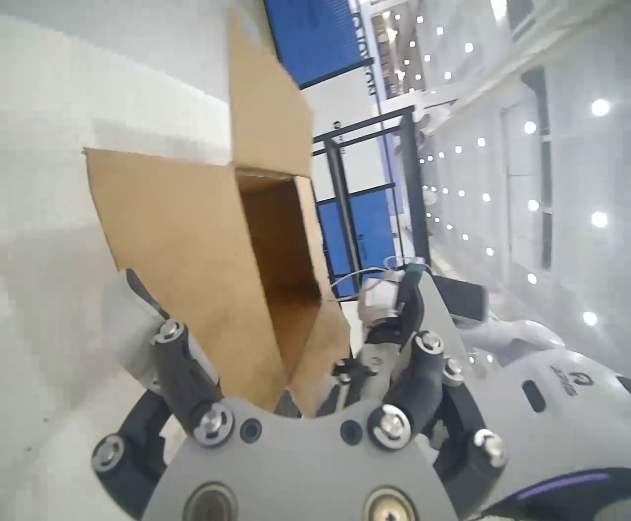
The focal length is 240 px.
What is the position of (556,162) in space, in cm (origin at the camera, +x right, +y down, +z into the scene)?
(415.4, -167.4, 349.4)

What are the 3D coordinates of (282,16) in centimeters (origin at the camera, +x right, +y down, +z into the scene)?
(-21.5, -282.3, 249.9)

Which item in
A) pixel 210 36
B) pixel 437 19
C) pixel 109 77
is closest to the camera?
pixel 109 77

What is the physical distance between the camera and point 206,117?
43.7cm

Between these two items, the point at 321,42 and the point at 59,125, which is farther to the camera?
the point at 321,42

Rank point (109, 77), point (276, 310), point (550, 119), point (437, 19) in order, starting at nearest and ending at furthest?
point (109, 77) < point (276, 310) < point (550, 119) < point (437, 19)

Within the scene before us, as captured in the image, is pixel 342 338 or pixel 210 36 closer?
pixel 342 338

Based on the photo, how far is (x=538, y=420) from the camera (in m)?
0.347

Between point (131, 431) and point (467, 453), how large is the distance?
0.334ft

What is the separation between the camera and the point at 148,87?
31.5cm

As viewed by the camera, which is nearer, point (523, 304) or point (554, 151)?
point (554, 151)

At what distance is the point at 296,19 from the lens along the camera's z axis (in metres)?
2.488

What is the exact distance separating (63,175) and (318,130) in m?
3.142

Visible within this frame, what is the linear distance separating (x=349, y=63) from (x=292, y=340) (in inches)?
130.74

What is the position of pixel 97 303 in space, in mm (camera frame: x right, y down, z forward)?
(-197, 37, 218)

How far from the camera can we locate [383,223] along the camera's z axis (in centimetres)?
309.5

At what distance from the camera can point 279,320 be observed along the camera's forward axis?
14.72 inches

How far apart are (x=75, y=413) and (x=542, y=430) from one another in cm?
60.8

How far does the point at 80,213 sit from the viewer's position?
21.7 cm

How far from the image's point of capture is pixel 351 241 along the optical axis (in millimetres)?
1265

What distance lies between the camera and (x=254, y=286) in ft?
0.749

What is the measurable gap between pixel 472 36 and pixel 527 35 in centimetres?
126.7

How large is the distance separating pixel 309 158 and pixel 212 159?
0.600 feet
